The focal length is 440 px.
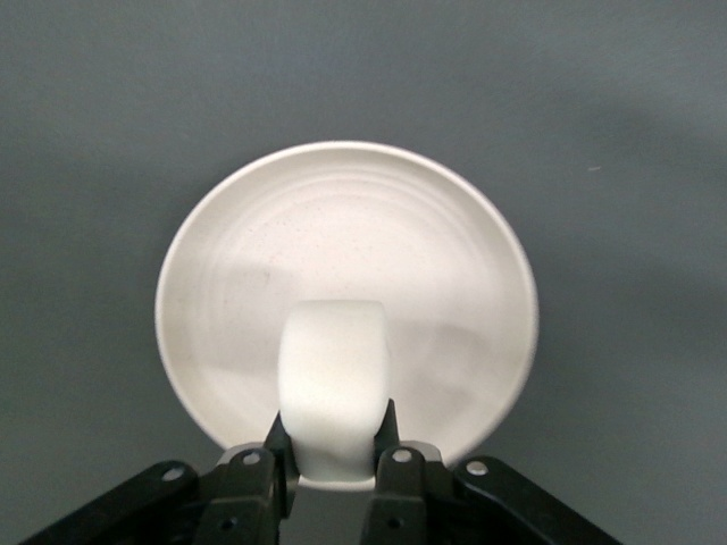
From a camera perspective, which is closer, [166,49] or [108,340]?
[166,49]

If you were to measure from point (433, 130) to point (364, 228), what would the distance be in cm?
6.3

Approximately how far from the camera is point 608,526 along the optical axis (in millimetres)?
308

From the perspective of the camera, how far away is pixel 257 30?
21.4 centimetres

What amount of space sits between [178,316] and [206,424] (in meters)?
0.061

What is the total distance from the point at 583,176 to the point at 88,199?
0.270 m

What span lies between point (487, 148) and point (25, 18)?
236mm

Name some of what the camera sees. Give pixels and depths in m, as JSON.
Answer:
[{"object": "off-white bun", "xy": [333, 380], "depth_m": 0.129}, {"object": "plate", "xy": [454, 261], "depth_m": 0.243}]

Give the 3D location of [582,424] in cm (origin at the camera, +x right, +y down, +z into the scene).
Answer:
(13.9, 9.5, 28.3)

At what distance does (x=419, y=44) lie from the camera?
216mm

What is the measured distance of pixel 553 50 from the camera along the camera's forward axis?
216 mm

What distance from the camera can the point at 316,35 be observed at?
0.215 metres

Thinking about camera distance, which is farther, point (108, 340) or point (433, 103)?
point (108, 340)

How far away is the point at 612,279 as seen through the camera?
0.253m

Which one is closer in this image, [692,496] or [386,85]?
[386,85]

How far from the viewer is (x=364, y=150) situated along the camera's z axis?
220 mm

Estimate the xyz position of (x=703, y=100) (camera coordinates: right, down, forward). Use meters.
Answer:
(0.172, -0.091, 0.223)

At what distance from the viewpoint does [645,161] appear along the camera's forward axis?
233 millimetres
